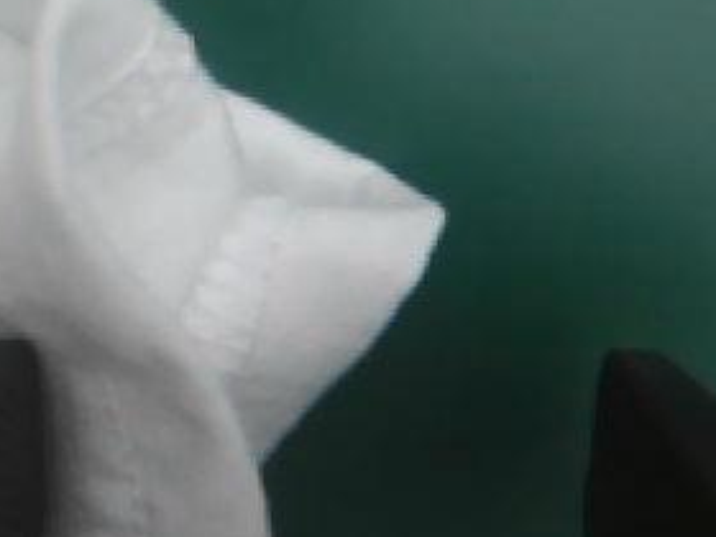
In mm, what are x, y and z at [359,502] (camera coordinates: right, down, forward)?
(0, 25, 141)

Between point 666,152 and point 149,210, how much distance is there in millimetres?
54

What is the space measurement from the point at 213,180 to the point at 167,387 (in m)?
0.02

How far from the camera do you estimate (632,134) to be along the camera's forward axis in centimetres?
13.1

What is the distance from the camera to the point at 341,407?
13.8 centimetres

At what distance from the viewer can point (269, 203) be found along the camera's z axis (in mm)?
119

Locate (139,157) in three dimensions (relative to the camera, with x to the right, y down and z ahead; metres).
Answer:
(-0.020, -0.010, 0.115)

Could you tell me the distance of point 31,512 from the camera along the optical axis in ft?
0.39

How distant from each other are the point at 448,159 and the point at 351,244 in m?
0.02

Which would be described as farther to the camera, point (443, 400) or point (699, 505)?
point (443, 400)

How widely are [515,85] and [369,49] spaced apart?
1.5 centimetres

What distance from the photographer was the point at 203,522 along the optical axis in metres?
0.12

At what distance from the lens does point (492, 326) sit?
0.14 m

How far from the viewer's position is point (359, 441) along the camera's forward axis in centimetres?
13.9

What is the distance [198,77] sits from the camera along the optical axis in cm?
11.5

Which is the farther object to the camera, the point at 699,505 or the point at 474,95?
the point at 474,95

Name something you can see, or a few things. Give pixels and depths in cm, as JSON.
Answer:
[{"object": "stitched sleeve hem", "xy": [218, 280], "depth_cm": 11.7}]
